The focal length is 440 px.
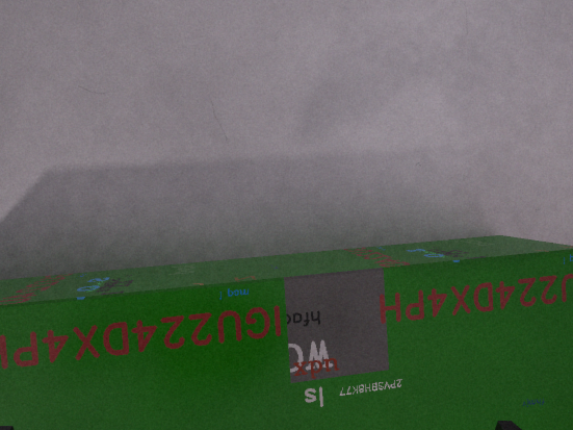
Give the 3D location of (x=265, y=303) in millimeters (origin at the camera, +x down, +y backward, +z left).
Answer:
(29, -143, 7)

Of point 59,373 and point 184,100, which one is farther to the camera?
point 184,100

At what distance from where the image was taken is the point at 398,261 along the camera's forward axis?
0.159 m

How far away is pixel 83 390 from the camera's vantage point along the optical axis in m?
0.135

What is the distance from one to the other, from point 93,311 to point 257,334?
5.2 cm

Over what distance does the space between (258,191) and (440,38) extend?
0.111 metres

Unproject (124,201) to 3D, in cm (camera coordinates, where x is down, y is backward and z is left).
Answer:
(-0.6, -18.1, 6.8)

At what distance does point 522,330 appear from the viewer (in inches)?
6.30

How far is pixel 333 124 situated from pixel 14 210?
138mm

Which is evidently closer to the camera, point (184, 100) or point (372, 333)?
point (372, 333)

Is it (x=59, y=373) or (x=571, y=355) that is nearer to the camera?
(x=59, y=373)

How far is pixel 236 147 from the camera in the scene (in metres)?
0.188

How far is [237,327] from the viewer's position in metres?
0.142

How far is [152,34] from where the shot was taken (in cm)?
18.0

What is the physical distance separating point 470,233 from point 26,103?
20.3cm

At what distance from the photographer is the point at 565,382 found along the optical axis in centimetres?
16.4

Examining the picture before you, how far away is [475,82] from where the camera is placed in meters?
0.206

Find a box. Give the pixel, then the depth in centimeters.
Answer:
(282, 353), 14.5 centimeters
